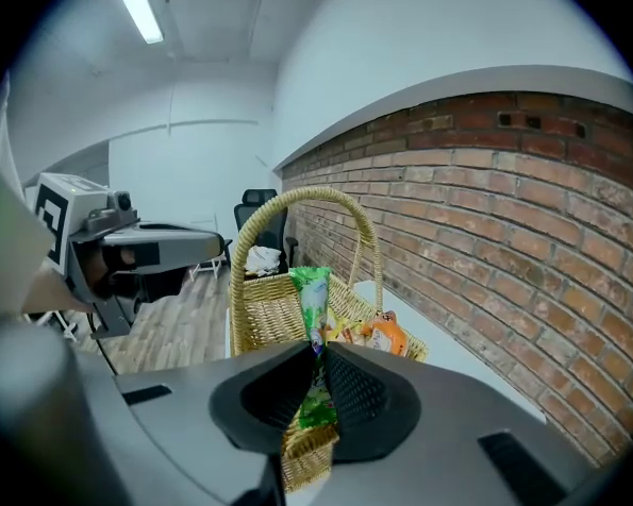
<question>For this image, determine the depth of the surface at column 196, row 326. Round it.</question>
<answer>It's about 118 cm away.</answer>
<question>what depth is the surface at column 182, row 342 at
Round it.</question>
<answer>Close to 99 cm.</answer>
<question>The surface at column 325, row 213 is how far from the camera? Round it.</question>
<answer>It's 109 cm away.</answer>
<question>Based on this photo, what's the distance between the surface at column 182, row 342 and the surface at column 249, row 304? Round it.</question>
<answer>Around 146 cm.</answer>
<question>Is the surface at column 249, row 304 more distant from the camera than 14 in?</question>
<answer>Nope.</answer>
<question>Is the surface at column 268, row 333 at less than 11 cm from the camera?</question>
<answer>Nope.</answer>
